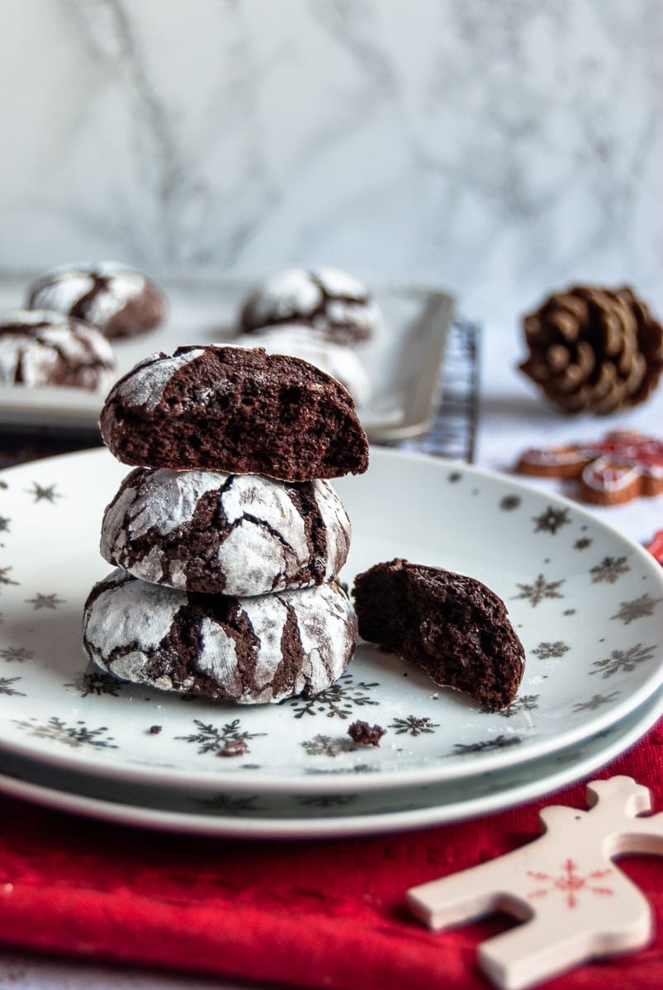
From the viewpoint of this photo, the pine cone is 0.573 metres away.
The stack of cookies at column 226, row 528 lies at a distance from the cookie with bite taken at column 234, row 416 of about 0.024 metres.
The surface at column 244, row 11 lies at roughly 0.682 metres from the camera.
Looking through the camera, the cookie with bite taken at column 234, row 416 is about 0.360 metres away.
